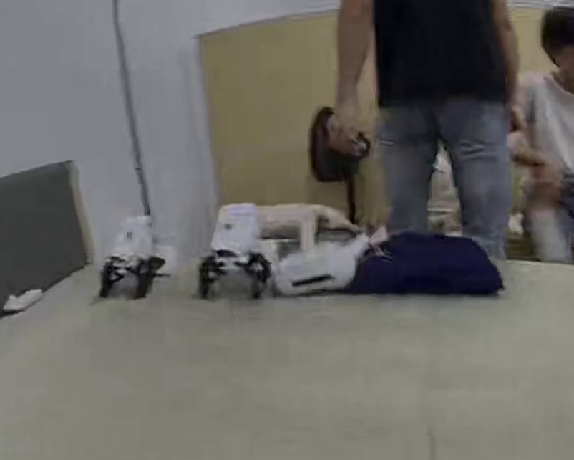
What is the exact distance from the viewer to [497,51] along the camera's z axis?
945 mm

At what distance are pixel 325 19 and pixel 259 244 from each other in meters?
1.471

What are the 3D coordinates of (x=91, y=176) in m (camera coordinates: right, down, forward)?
(-0.726, -0.235, 1.440)

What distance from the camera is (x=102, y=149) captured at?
1503mm

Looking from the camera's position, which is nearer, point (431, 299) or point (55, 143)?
point (431, 299)

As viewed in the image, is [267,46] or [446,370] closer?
[446,370]

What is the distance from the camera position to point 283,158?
207.5 cm

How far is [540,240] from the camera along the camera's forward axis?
116.6 centimetres

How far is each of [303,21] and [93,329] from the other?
5.715ft

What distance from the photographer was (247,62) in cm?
201.4

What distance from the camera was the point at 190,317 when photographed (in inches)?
29.83

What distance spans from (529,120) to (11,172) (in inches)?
67.72

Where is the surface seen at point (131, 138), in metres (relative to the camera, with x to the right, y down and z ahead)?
(-0.648, -0.416, 1.661)

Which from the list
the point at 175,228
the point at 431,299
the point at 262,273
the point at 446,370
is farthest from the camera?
the point at 175,228

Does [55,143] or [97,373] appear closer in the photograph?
[97,373]

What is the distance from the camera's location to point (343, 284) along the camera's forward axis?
772mm

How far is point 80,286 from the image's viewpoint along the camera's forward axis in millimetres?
1099

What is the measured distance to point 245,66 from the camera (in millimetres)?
2019

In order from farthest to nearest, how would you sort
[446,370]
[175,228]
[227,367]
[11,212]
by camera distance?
1. [175,228]
2. [11,212]
3. [227,367]
4. [446,370]

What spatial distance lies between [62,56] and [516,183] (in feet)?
5.574

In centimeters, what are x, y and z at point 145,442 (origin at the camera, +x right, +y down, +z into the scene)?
(-16.6, 23.7, 40.3)

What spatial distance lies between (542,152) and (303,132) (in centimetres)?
111.5

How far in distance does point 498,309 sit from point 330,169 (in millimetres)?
1294
